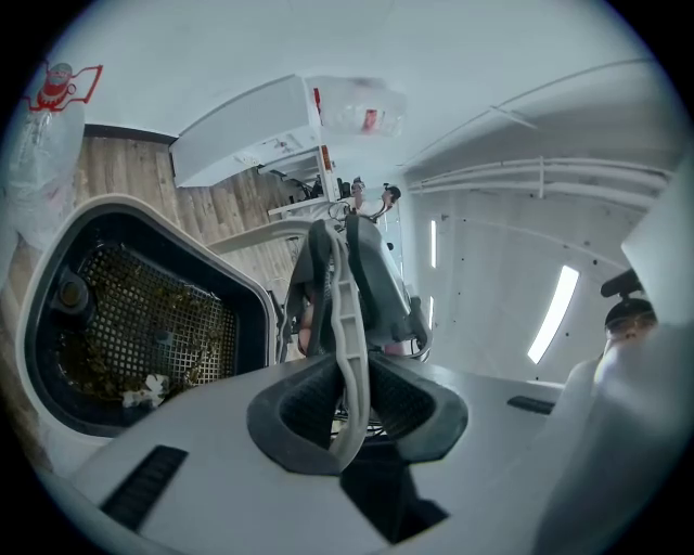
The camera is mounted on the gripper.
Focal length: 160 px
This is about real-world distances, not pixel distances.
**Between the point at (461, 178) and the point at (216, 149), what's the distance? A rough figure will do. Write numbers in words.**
Two hundred ninety-six centimetres.

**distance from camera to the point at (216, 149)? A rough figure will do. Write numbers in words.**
Fifty-two centimetres.

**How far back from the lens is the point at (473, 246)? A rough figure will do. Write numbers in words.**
Two hundred seventy-four centimetres.

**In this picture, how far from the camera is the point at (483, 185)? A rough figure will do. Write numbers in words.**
One hundred seventy centimetres.

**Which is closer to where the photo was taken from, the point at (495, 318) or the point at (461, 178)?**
The point at (461, 178).

